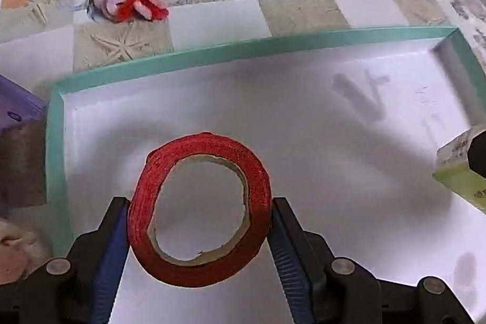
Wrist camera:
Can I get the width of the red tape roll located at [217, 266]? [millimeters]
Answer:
50mm
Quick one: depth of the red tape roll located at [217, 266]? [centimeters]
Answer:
10.8cm
